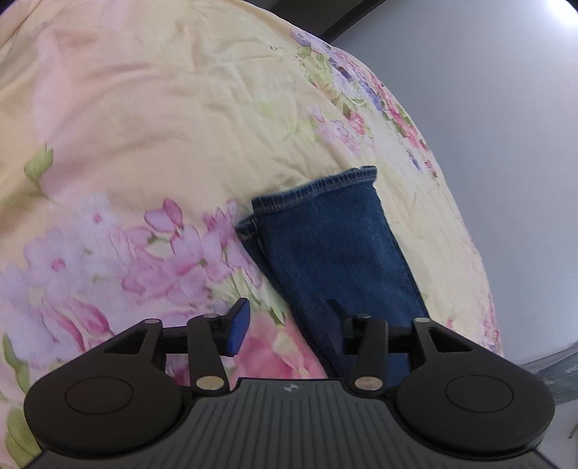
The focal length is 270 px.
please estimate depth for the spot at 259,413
2 in.
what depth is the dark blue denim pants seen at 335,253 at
10 in.
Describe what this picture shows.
A black gripper is in front of a piece of folded dark blue fabric lying on a pale, pink-flowered cloth.
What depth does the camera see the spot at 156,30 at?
7 in.
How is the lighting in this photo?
Bright enough, with soft shadows
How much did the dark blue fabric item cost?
I can't tell its price from the photo.
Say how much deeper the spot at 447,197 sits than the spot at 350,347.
26 in.
